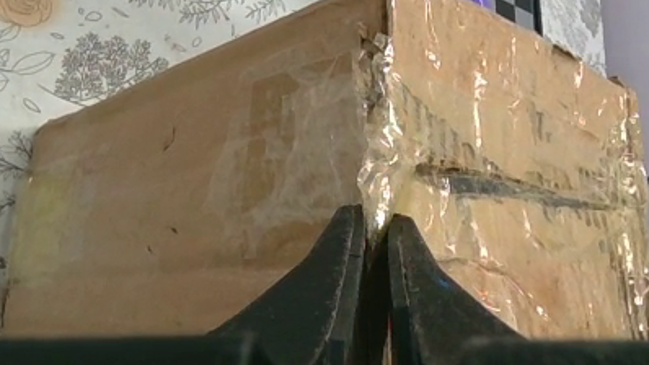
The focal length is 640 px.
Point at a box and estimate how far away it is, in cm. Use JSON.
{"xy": [393, 96], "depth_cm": 15.0}
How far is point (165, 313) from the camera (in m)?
0.177
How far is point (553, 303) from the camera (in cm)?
19.3
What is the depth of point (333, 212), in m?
0.143
